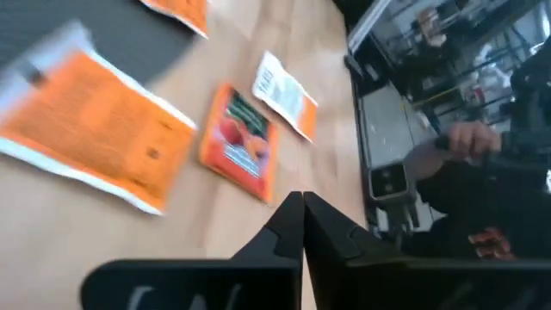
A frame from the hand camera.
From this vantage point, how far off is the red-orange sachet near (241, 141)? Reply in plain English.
From the viewpoint of this photo, the red-orange sachet near (241, 141) is 20 cm away.
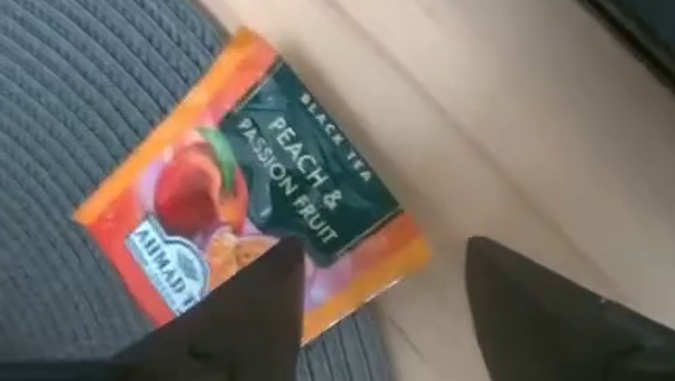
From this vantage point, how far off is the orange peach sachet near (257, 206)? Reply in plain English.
From the viewpoint of this photo, the orange peach sachet near (257, 206) is 12 cm away.
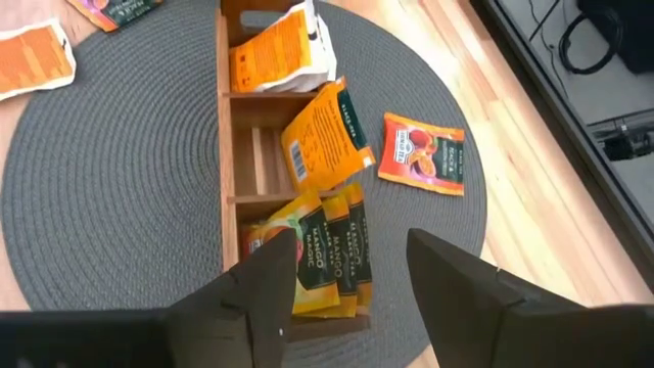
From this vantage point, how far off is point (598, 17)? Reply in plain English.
From the viewpoint of this photo, point (598, 17) is 165 cm away.
